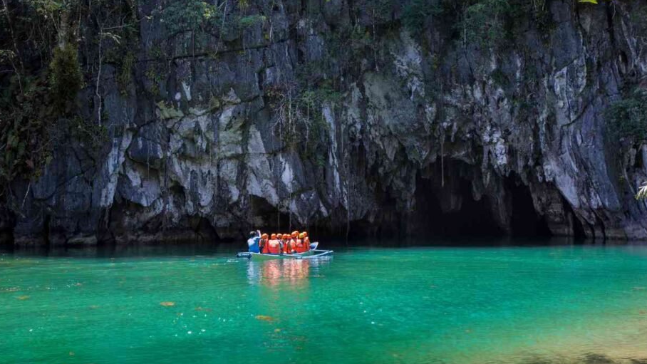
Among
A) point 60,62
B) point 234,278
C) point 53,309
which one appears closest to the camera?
point 53,309

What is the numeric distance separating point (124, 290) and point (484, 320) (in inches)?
280

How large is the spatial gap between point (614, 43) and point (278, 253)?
15.6 metres

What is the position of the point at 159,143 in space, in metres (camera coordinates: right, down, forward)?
(-6.39, -1.50, 25.78)

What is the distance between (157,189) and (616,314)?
19.8 m

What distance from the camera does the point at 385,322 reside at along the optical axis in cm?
962

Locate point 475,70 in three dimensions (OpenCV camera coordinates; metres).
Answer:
(5.99, -4.40, 26.13)

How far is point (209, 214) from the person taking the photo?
1067 inches

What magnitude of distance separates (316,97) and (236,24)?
4.18 meters

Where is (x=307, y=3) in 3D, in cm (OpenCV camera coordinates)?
(-65, -721, 2671)

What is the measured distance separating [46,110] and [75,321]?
55.2 feet

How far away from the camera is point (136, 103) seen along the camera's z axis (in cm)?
2572

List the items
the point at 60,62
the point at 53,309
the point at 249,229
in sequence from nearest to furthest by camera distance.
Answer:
the point at 53,309 → the point at 60,62 → the point at 249,229

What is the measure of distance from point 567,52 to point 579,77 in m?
1.08

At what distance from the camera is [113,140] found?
83.0ft

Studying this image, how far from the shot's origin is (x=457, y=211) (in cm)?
3449

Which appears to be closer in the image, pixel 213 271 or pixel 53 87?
pixel 213 271

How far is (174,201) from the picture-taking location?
2687 cm

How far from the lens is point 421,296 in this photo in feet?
39.7

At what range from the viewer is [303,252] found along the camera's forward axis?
66.9 feet

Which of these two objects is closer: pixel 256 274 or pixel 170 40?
pixel 256 274

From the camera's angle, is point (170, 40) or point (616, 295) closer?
point (616, 295)

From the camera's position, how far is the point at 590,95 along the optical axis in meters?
25.6
